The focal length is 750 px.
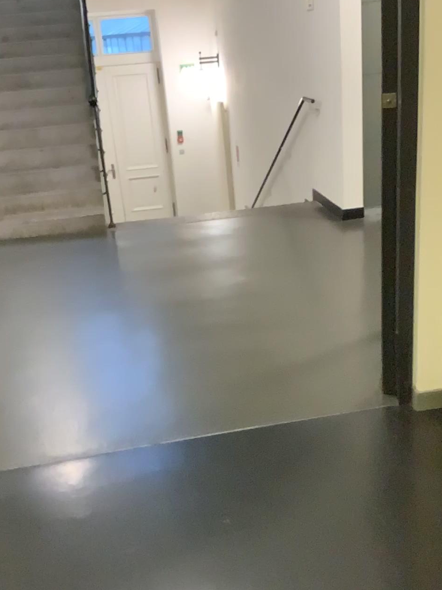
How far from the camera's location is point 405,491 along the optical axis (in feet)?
8.05

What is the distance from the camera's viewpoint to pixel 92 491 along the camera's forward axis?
2657 millimetres

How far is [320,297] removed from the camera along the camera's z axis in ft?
14.4

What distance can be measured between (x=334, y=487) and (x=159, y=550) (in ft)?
2.09

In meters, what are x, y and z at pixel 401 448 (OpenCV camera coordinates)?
(0.67, 0.56, 2.72)

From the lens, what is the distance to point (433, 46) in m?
2.52

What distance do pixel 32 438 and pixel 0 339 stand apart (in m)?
1.23

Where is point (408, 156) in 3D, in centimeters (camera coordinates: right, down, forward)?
(67, -49, 268)

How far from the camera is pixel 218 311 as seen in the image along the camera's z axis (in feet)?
14.2

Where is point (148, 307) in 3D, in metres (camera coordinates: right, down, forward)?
(-0.43, 0.08, 4.49)

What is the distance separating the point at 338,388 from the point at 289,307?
107cm

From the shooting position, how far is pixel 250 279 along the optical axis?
4.81 metres

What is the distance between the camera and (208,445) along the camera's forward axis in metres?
2.90

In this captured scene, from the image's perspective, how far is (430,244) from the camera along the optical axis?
108 inches

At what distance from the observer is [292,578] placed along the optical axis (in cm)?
211
